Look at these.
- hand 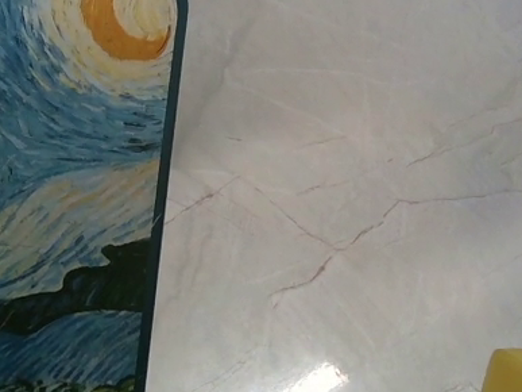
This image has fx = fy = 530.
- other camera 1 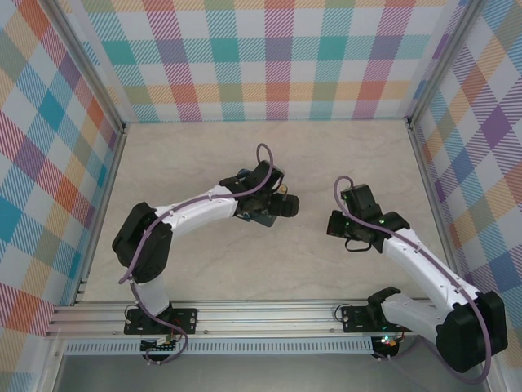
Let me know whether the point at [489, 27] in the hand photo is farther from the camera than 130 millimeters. yes
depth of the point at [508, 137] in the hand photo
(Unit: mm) Somewhere near 251 millimeters.
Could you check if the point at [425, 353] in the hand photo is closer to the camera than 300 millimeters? yes
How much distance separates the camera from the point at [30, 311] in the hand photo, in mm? It's about 102 millimeters away.
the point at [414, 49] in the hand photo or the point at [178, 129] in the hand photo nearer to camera Looks like the point at [178, 129] in the hand photo.
